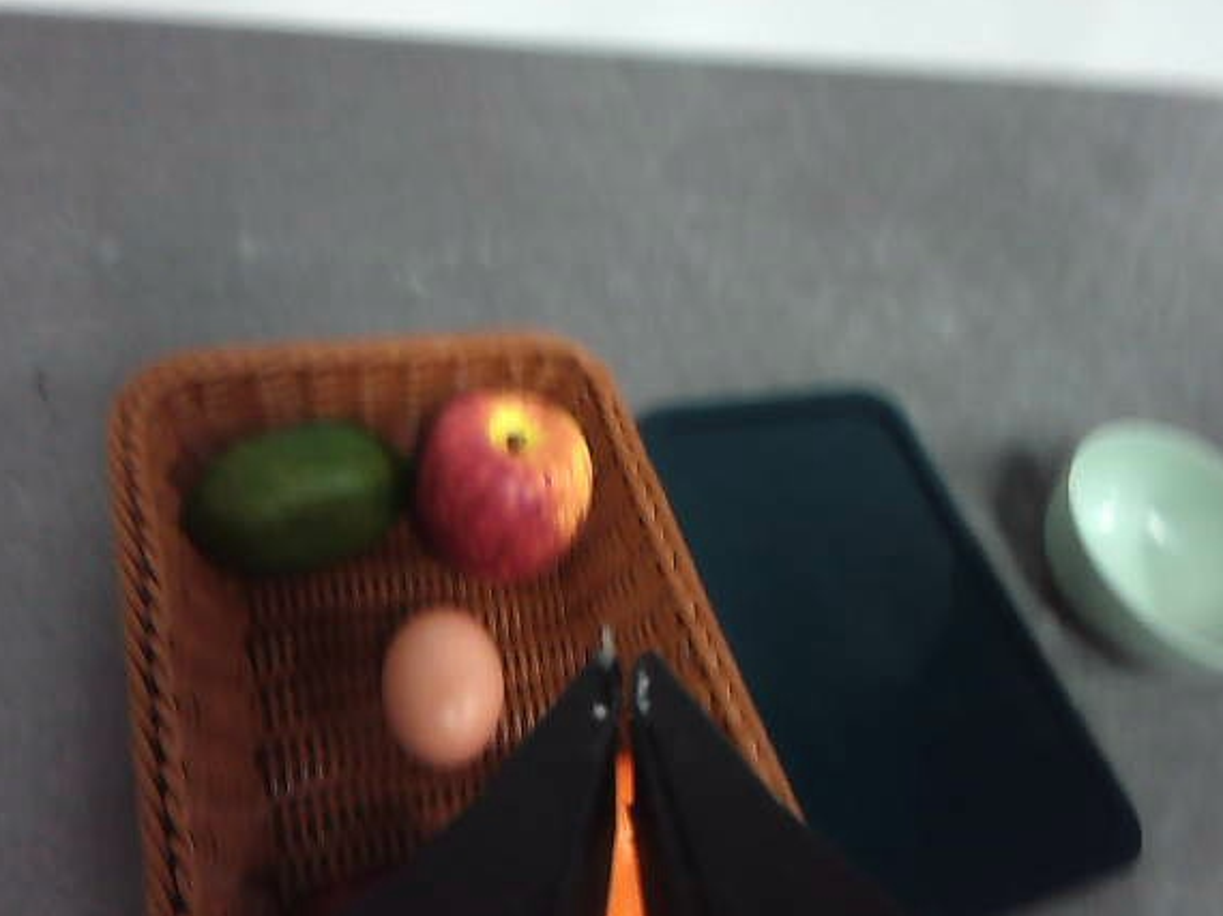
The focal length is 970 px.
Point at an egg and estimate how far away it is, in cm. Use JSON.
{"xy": [440, 676], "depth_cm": 34.4}
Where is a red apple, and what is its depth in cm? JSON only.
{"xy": [503, 490], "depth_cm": 36.4}
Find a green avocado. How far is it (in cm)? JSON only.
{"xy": [301, 496], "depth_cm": 35.7}
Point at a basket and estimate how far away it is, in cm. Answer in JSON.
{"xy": [277, 794], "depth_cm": 34.3}
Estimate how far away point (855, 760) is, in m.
0.421
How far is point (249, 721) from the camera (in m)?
0.352
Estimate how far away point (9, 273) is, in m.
0.452
